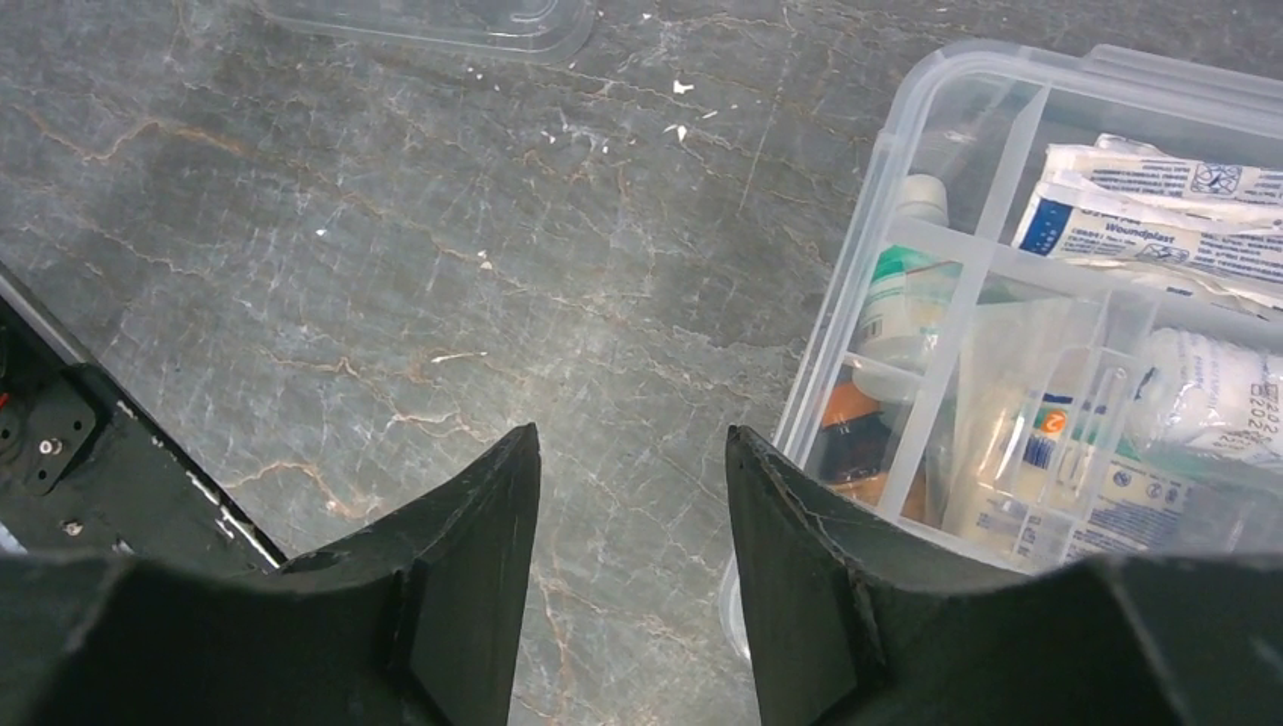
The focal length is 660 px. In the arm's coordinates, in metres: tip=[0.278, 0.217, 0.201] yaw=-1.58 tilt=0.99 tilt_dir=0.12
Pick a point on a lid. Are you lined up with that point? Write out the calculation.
Lid: pixel (497, 37)
Where the gripper would land if it went straight down: (707, 430)
Gap right in the picture ≈ -0.118 m
Gap up in the picture ≈ 0.225 m
Picture right, in the arm's axes = (cos(yaw), sin(yaw)) = (cos(-1.58), sin(-1.58)) = (-0.009, -1.000)
Picture up, in the arm's axes = (-sin(yaw), cos(yaw)) = (1.000, -0.009)
Move = gap right × picture right + gap up × picture up = -0.118 × (-0.009, -1.000) + 0.225 × (1.000, -0.009) = (0.226, 0.116) m
New position = tip + move = (0.278, 0.217) + (0.226, 0.116) = (0.504, 0.333) m
Distance to move = √(0.226² + 0.116²) = 0.254 m
Lined up (within 0.02 m)? 0.254 ≥ 0.02, so no
